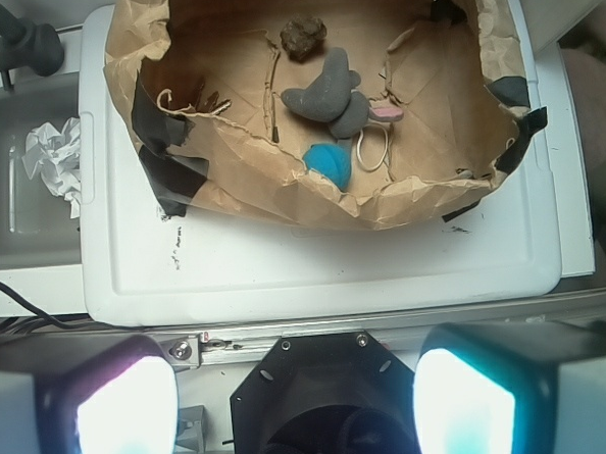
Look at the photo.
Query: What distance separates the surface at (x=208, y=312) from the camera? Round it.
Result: 27 cm
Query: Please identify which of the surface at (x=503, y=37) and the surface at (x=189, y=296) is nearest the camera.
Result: The surface at (x=503, y=37)
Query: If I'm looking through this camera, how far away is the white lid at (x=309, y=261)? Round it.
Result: 28 cm
